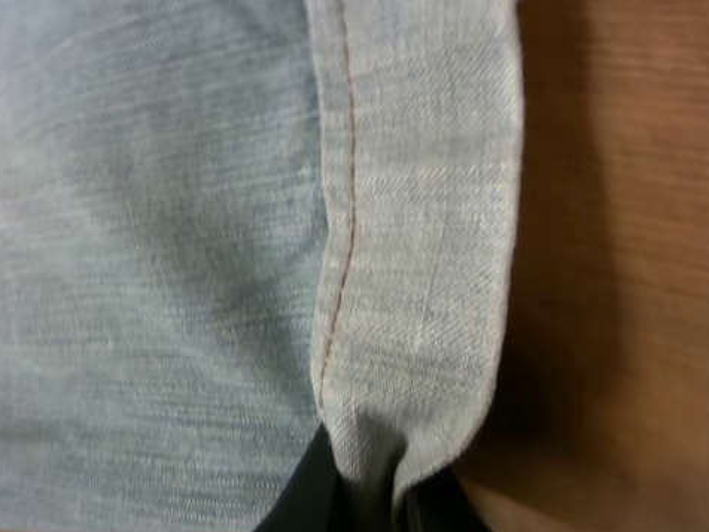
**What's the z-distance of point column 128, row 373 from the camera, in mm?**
131 mm

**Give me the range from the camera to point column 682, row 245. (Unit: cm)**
7.3 cm

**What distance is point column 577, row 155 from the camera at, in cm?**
8.1 cm

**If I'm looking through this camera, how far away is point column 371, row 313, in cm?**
9.3 cm

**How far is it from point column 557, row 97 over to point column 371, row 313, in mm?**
51 mm

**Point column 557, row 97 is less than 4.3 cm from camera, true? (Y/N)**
N

